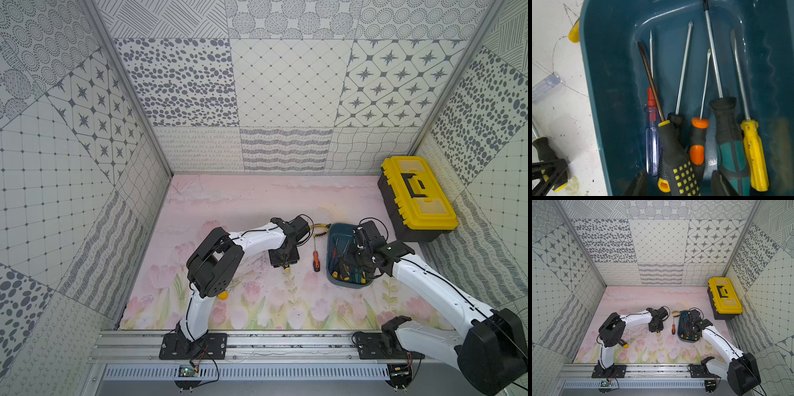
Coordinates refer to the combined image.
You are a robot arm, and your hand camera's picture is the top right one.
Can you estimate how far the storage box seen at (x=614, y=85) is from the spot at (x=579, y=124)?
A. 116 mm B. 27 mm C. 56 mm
A. 116 mm
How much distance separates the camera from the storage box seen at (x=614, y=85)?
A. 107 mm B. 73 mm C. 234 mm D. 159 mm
D. 159 mm
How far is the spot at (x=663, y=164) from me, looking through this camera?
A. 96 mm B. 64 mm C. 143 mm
C. 143 mm
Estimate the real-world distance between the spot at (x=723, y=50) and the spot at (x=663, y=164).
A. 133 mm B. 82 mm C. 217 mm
A. 133 mm
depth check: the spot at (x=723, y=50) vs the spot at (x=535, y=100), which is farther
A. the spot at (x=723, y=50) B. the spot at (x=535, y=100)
B. the spot at (x=535, y=100)
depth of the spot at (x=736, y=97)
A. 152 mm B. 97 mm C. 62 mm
A. 152 mm
